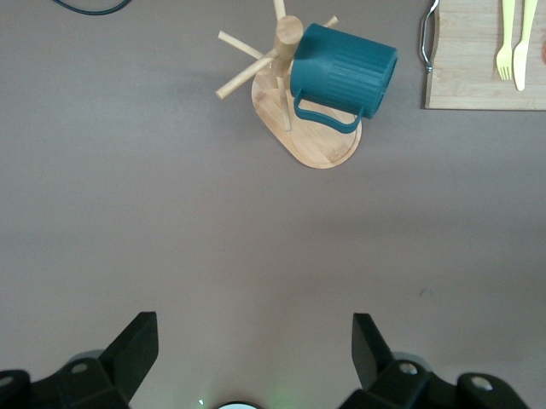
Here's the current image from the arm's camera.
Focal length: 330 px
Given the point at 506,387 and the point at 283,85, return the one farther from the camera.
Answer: The point at 283,85.
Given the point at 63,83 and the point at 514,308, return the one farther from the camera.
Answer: The point at 514,308.
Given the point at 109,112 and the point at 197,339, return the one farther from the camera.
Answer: The point at 197,339.
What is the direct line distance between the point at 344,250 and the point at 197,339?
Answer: Around 0.349 m.
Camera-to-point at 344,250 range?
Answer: Around 0.645 m.
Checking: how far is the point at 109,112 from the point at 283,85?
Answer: Around 0.315 m.
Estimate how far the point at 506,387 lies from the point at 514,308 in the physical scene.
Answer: Around 0.750 m.
